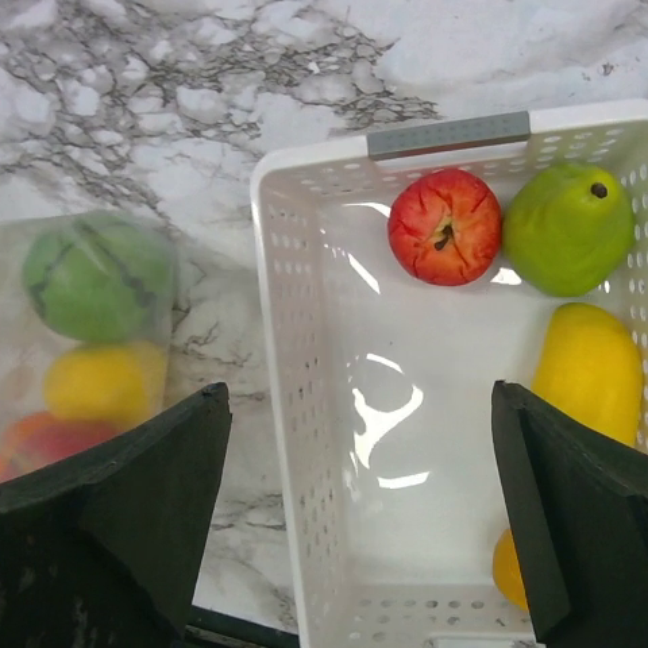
### What's the depth of the yellow fruit near (587, 374) in this frame?
Around 28.5 centimeters.

### Could you tell me whether the red apple near (443, 222) would fit into a gap 15 centimeters wide?
Yes.

### Give me the range from the camera to the red apple near (443, 222).
Around 28.4 centimeters.

### Looking at this photo, what's the depth of the green fruit near (570, 222)?
Around 25.1 centimeters.

### Find the real distance, not the image one, between the green fruit near (570, 222) and the yellow fruit near (587, 374).
Around 8.6 centimeters.

